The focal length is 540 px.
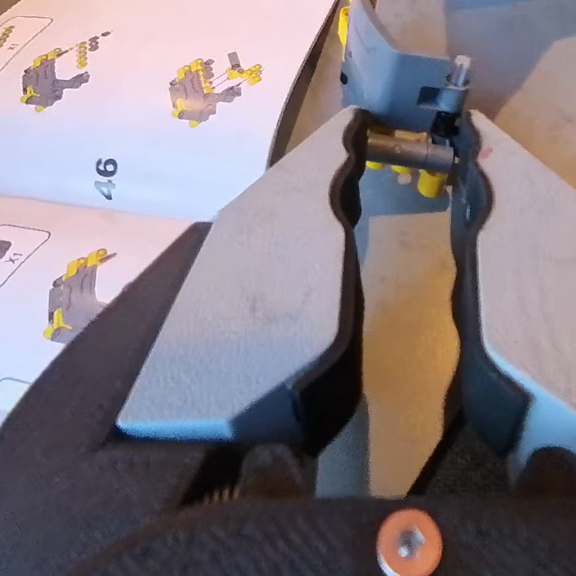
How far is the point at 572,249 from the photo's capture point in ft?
0.27

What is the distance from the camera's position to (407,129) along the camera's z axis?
136 mm

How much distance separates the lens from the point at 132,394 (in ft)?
0.25

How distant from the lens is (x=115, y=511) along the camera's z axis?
0.07 m

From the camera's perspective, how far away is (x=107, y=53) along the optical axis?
0.19 metres

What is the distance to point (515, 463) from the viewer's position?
7.9 centimetres

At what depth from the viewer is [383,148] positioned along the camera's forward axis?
13.6cm

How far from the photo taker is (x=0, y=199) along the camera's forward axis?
19.1 cm
